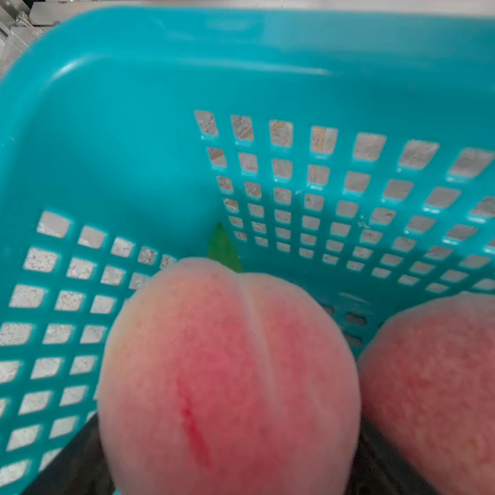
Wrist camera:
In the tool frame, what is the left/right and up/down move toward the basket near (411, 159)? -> The alignment correction needed for the basket near (411, 159) in the tool frame is 4.7 cm right and 7.3 cm up.
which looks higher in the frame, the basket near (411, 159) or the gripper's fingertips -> In the frame, the basket near (411, 159) appears higher than the gripper's fingertips.
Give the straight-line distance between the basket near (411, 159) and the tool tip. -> Right now, the basket is 8.9 cm from the gripper tips.
